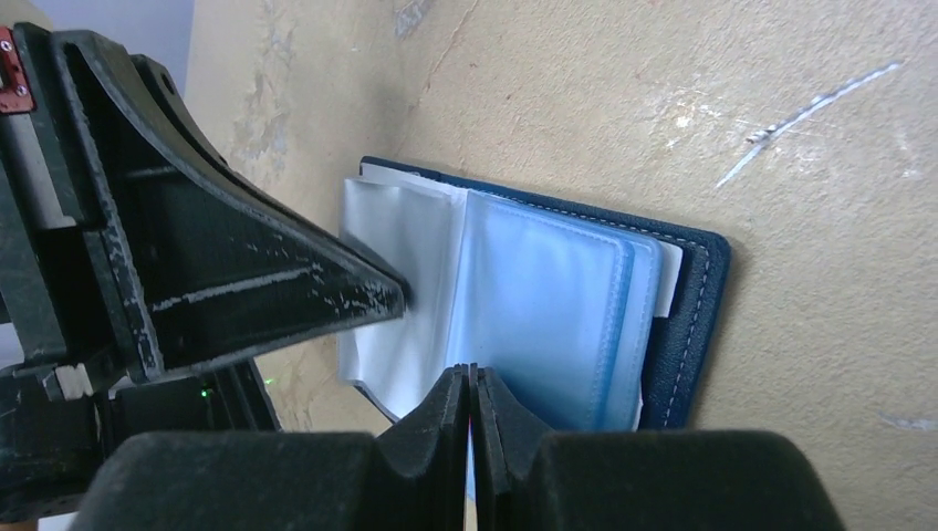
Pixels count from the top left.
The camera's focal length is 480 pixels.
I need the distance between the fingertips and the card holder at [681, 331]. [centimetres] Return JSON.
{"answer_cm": 6.6}
